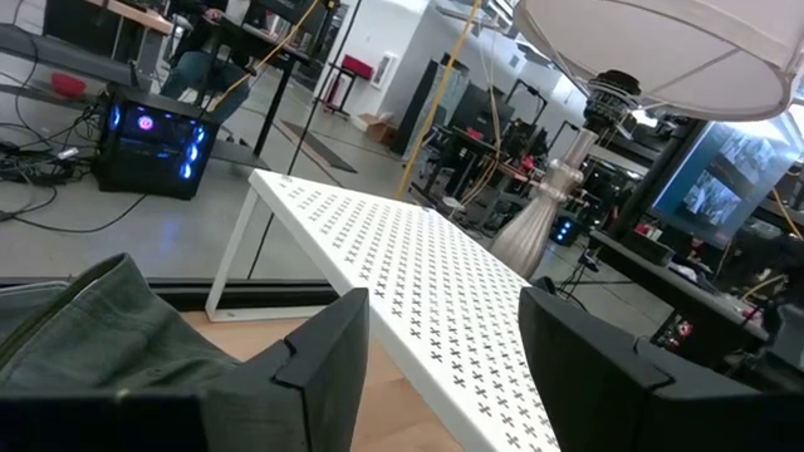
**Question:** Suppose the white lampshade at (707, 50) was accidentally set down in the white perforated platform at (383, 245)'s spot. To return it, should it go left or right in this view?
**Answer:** right

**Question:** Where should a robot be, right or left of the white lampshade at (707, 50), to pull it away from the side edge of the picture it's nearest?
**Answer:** left

